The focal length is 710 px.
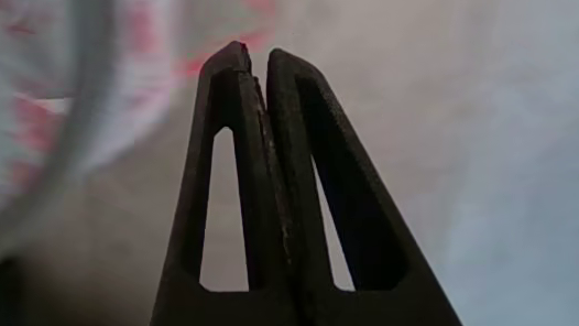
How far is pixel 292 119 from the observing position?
0.355 feet

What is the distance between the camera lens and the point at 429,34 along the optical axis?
546 millimetres

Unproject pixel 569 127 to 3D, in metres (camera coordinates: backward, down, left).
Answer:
(-0.589, -0.030, -0.220)

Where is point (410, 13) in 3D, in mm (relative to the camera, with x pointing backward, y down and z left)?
(-536, -113, -89)

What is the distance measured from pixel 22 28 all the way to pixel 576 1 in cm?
41.1

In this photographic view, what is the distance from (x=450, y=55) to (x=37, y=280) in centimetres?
41.4

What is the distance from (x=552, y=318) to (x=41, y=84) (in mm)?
548

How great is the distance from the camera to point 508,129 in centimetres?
58.8

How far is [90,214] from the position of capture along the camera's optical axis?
24.34 inches

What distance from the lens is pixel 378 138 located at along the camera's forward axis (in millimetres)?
591

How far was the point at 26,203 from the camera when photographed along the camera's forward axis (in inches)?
11.59

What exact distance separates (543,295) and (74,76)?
524mm

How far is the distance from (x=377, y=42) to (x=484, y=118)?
110mm

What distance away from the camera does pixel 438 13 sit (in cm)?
53.7

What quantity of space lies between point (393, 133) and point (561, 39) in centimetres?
14.4

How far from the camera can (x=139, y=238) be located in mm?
628

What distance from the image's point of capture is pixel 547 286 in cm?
66.4

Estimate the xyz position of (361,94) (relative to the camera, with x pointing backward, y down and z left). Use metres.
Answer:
(-0.568, -0.055, -0.055)
